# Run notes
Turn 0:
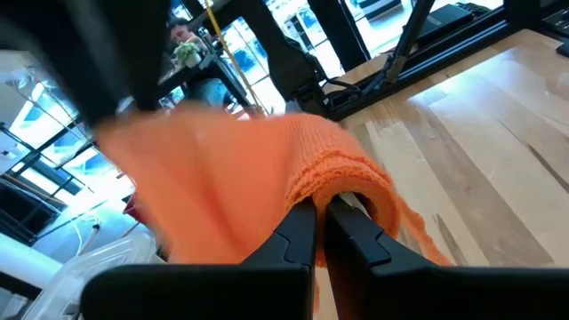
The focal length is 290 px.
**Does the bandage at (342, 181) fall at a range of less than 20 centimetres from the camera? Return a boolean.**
True

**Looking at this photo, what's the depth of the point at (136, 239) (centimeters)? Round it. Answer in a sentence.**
The point at (136, 239) sits about 34 centimetres away.

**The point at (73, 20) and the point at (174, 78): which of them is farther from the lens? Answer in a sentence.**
The point at (174, 78) sits farther back.

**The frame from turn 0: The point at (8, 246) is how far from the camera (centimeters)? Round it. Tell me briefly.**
Somewhere near 121 centimetres.

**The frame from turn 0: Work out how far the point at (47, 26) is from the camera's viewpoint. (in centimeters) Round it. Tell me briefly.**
13 centimetres, roughly.

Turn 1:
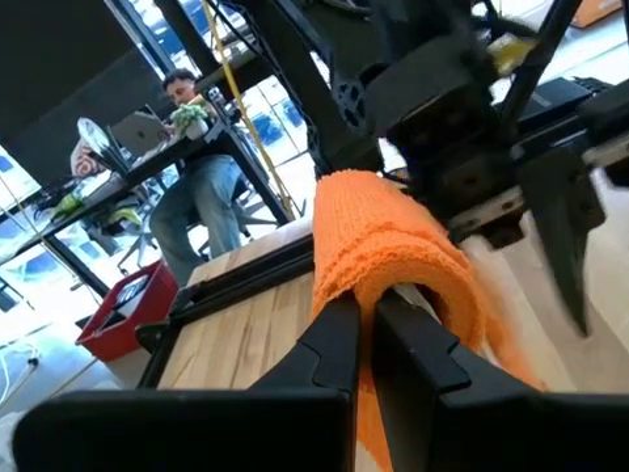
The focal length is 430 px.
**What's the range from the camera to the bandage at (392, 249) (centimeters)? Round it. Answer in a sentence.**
I'd estimate 10 centimetres.

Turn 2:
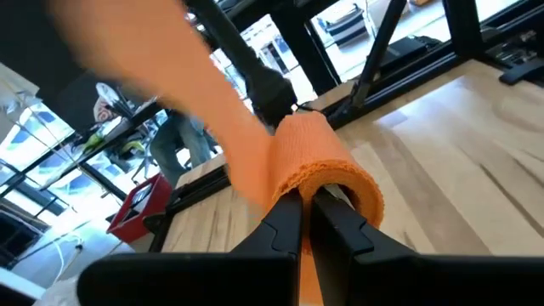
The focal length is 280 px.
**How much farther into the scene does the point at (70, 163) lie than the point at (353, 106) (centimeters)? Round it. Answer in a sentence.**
It's 173 centimetres deeper.

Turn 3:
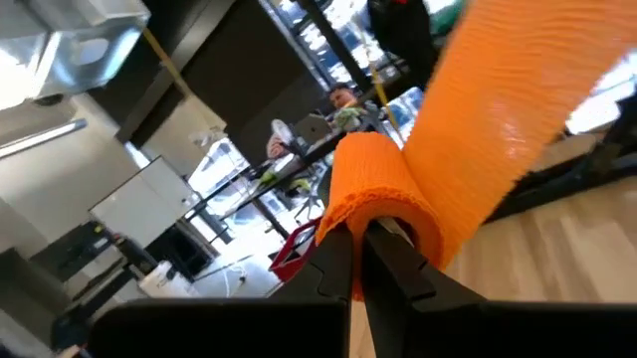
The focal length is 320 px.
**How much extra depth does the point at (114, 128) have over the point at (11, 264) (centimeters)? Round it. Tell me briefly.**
About 185 centimetres further away.

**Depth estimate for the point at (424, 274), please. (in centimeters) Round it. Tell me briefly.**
Looks like 7 centimetres.

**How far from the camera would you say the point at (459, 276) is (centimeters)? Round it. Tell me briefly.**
Close to 53 centimetres.

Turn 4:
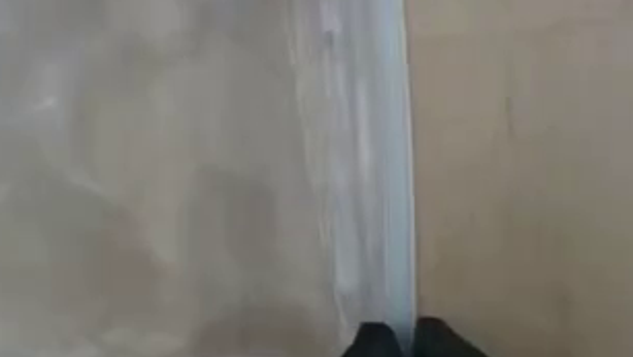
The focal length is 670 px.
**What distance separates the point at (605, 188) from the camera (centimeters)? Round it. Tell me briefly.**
Close to 8 centimetres.

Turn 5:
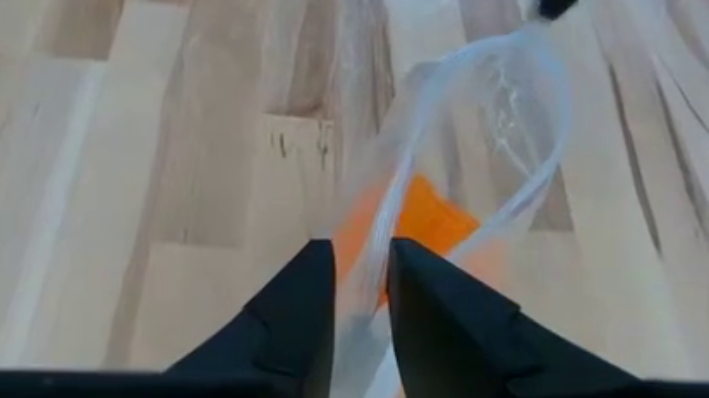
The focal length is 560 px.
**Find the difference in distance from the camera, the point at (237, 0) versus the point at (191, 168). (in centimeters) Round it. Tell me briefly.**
Estimated 7 centimetres.

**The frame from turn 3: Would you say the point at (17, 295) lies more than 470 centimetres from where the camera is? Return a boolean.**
False

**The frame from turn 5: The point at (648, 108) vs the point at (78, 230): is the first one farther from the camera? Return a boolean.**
True

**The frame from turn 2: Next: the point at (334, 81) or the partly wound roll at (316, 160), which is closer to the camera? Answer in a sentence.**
The partly wound roll at (316, 160) is in front.

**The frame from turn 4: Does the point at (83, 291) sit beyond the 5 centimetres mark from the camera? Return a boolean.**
True

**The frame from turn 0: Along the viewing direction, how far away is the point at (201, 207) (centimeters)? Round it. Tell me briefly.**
14 centimetres, roughly.

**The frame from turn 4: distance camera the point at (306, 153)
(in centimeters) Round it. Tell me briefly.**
Close to 10 centimetres.

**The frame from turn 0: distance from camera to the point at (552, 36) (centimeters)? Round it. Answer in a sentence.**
It's about 43 centimetres away.

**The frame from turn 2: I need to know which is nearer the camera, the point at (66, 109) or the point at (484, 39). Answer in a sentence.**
Pretty sure it's the point at (484, 39).

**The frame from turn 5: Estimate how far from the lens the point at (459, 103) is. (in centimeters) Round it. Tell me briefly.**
34 centimetres.

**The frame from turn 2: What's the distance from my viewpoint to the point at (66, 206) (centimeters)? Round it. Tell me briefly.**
About 374 centimetres from the camera.

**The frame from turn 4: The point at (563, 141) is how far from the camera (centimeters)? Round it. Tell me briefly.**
8 centimetres.

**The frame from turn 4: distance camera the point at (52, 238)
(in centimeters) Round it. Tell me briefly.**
Roughly 11 centimetres.

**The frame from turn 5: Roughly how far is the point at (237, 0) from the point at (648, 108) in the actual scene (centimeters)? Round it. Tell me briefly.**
Roughly 27 centimetres.

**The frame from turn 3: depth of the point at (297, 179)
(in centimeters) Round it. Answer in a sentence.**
The camera is 369 centimetres from the point at (297, 179).

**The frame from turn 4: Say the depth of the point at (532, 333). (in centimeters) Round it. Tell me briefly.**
Roughly 8 centimetres from the viewpoint.

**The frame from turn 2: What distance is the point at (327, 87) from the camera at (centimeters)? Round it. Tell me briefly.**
About 97 centimetres from the camera.

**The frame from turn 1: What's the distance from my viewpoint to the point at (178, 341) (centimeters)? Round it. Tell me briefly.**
68 centimetres from the camera.

